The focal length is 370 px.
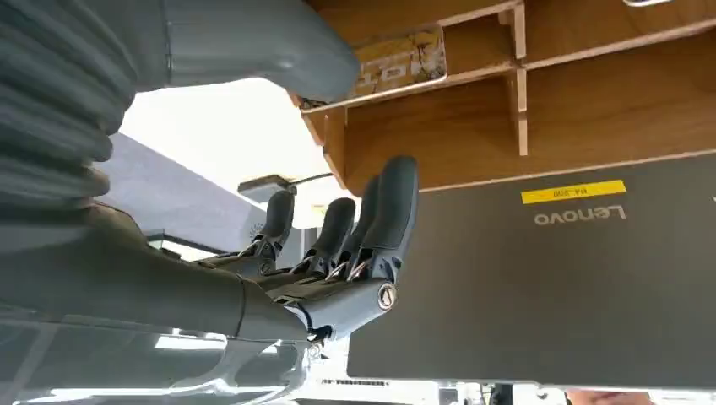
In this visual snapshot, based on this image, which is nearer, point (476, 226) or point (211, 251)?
point (476, 226)

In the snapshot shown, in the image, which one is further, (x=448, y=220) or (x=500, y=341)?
(x=448, y=220)

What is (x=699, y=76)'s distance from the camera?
17.2 centimetres

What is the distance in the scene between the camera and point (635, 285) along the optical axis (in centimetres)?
23.8

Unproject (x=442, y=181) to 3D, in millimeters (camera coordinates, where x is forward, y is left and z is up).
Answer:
(195, -45, 13)

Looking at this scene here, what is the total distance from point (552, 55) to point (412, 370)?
0.700 feet

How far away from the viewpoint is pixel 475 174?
191 mm

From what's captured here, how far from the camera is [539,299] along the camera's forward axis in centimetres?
25.5

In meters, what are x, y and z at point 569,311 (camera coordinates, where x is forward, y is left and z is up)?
(0.243, -0.141, -0.072)

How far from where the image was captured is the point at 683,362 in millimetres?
206

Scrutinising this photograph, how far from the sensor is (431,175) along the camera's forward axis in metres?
0.20

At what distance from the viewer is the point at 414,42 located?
142mm

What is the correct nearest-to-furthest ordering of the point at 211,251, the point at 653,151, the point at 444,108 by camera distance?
the point at 653,151, the point at 444,108, the point at 211,251

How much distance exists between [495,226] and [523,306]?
71 millimetres

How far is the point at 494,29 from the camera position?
16.2 cm

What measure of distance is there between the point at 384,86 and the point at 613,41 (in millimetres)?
91

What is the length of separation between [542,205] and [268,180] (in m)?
0.35
